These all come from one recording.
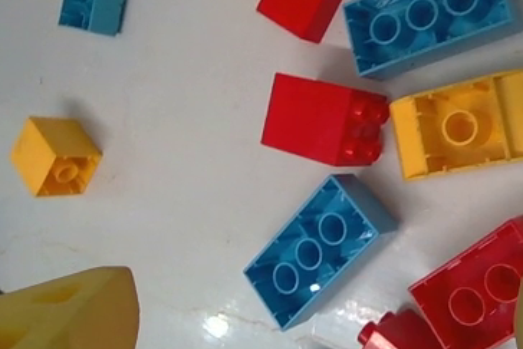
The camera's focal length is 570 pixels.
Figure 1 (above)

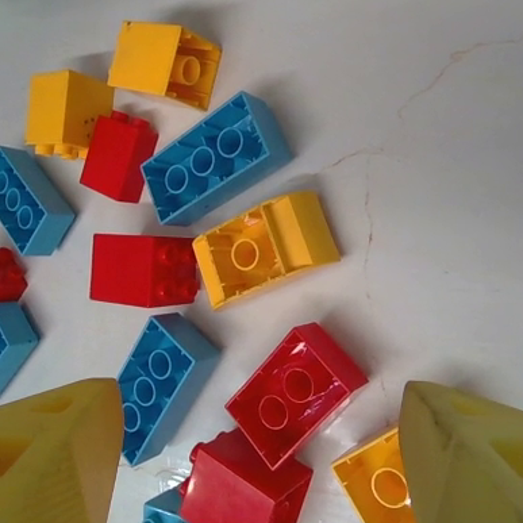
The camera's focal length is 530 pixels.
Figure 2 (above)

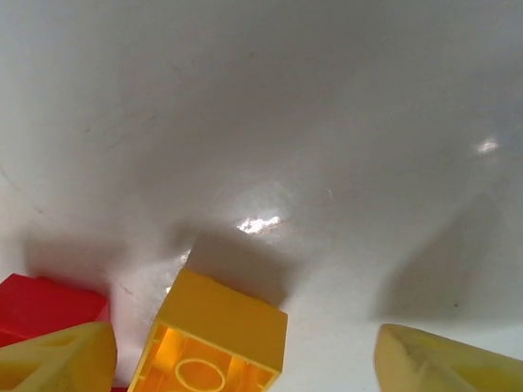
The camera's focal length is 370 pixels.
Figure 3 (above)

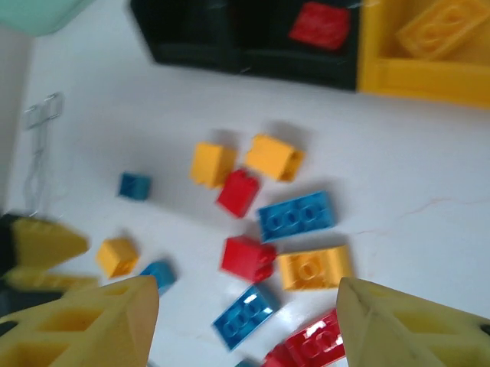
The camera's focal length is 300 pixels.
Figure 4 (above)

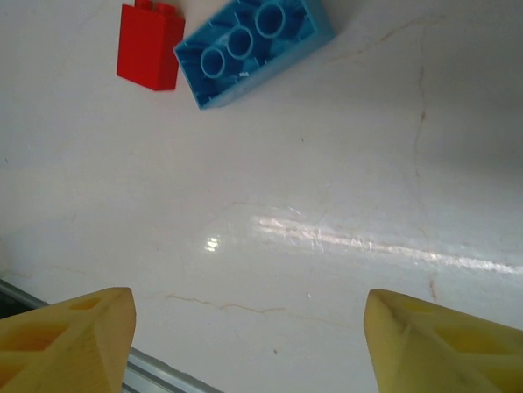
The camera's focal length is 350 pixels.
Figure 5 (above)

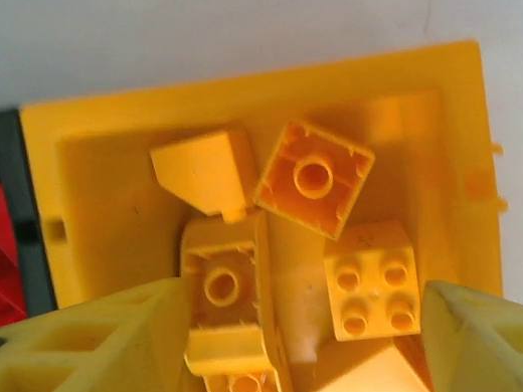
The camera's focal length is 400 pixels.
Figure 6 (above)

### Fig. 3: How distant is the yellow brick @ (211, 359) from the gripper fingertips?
Distance is 1.0 centimetres.

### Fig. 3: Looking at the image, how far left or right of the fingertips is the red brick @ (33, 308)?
Approximately 6.0 centimetres to the left.

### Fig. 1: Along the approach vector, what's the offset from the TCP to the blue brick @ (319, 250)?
10.8 centimetres from the fingertips.

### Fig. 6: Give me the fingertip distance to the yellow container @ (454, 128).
Around 5.5 centimetres to the yellow container @ (454, 128).

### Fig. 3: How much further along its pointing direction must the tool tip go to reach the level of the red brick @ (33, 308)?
About 1.0 centimetres along the axis.

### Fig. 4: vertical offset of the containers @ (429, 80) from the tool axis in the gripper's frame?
About 4.4 centimetres up.

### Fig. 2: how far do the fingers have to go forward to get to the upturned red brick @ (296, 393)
About 8.1 centimetres along the axis.

